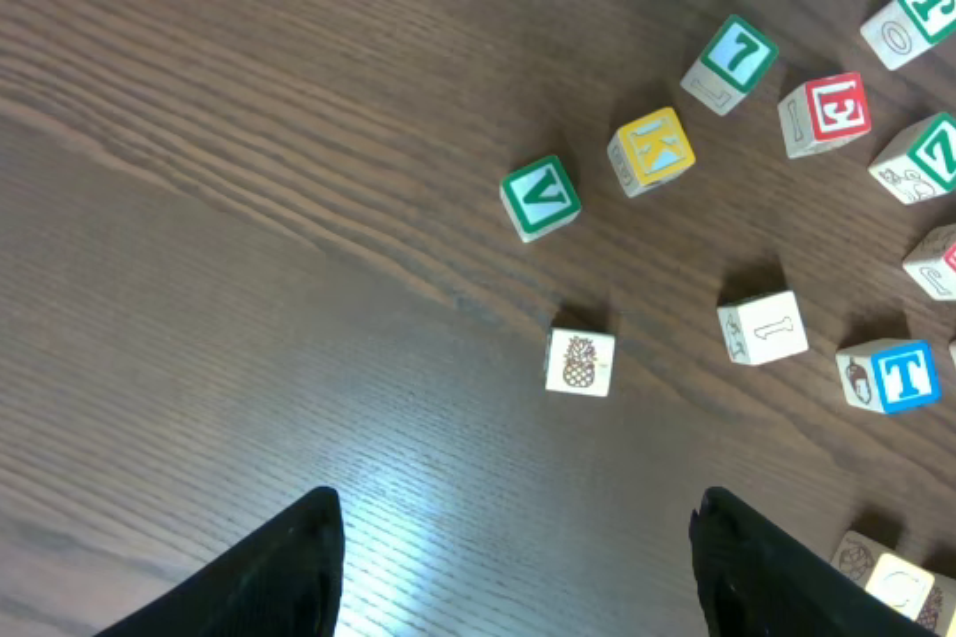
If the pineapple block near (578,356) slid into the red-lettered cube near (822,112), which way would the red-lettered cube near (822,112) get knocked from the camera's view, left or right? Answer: right
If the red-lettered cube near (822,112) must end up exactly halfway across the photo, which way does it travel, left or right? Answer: left
